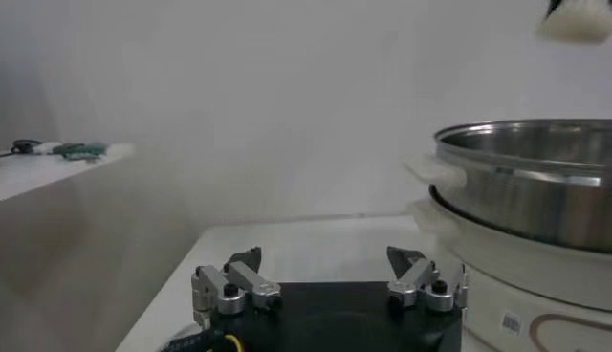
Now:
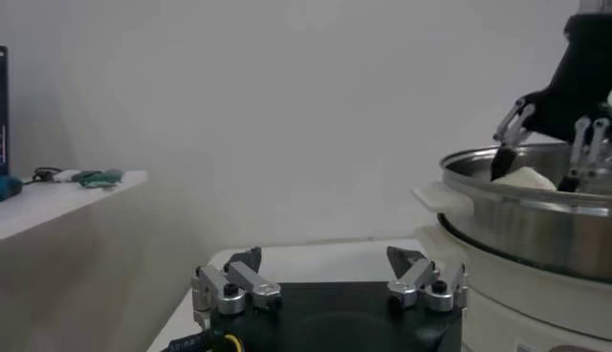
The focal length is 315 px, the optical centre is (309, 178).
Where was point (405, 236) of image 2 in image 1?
[398, 213]
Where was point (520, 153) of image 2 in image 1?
[514, 129]
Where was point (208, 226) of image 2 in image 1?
[198, 202]
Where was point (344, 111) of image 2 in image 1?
[337, 85]
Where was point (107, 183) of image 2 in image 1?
[91, 155]
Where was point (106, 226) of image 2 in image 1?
[93, 201]
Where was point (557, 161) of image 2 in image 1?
[552, 135]
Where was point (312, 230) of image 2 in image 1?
[303, 206]
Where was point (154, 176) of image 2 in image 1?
[141, 150]
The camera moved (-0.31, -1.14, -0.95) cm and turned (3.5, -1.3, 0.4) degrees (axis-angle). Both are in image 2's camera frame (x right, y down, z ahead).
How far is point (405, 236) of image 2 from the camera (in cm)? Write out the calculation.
In image 1: (398, 213)
Lens distortion: small
With the camera's turn undone = (398, 213) rotated by (-3.5, 1.3, -0.4) degrees = (407, 232)
Shift in y = 232 - 236 = -4 px, too small to triangulate
Estimated depth: about 71.9 cm
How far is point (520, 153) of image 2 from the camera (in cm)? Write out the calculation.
In image 1: (514, 129)
Lens distortion: small
With the camera's turn undone = (514, 129) rotated by (-3.5, 1.3, -0.4) degrees = (522, 146)
Shift in y = 146 - 153 = -7 px, too small to triangulate
Estimated depth: about 47.6 cm
